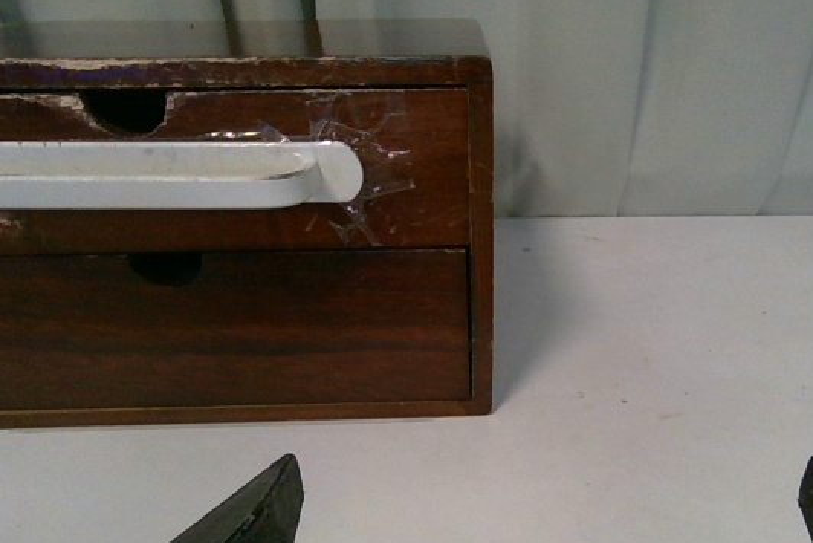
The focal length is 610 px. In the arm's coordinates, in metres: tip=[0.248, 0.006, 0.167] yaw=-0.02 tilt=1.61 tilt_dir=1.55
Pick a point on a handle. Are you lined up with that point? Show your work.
Handle: pixel (46, 175)
Spot straight below the gripper: below the picture
Offset right in the picture ≈ -0.219 m
Offset up in the picture ≈ 0.211 m
Picture right, in the arm's axes = (cos(yaw), sin(yaw)) = (cos(-0.02), sin(-0.02)) = (1.000, -0.020)
Picture up, in the arm's axes = (-sin(yaw), cos(yaw)) = (0.020, 1.000)
Move = offset right × picture right + offset up × picture up = -0.219 × (1.000, -0.020) + 0.211 × (0.020, 1.000) = (-0.215, 0.215) m
New position = tip + move = (0.248, 0.006) + (-0.215, 0.215) = (0.033, 0.221) m
Length of the move = √((-0.215)² + 0.215²) = 0.304 m
Lined up (within 0.02 m)? 0.304 ≥ 0.02, so no
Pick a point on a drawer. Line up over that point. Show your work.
Drawer: pixel (246, 334)
Spot straight below the gripper: below the picture
Offset right in the picture ≈ -0.150 m
Offset up in the picture ≈ 0.232 m
Picture right, in the arm's axes = (cos(yaw), sin(yaw)) = (cos(-0.02), sin(-0.02)) = (1.000, -0.020)
Picture up, in the arm's axes = (-sin(yaw), cos(yaw)) = (0.020, 1.000)
Move = offset right × picture right + offset up × picture up = -0.150 × (1.000, -0.020) + 0.232 × (0.020, 1.000) = (-0.145, 0.235) m
New position = tip + move = (0.248, 0.006) + (-0.145, 0.235) = (0.103, 0.241) m
Length of the move = √((-0.145)² + 0.235²) = 0.276 m
Lined up before moving (within 0.02 m)? 0.276 ≥ 0.02, so no
